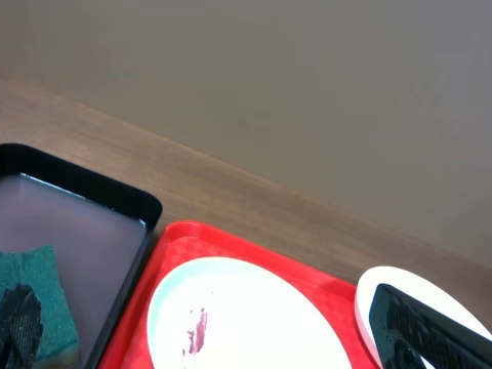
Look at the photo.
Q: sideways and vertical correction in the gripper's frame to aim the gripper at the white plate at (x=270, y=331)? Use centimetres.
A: right by 6.1 centimetres and down by 19.1 centimetres
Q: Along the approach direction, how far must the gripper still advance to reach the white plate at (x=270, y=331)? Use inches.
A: about 5.9 inches
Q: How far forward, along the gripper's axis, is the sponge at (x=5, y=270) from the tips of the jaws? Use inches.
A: about 4.5 inches
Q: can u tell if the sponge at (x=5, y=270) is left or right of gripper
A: left
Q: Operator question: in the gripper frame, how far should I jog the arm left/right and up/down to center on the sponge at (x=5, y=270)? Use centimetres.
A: left by 14.2 centimetres and down by 8.6 centimetres
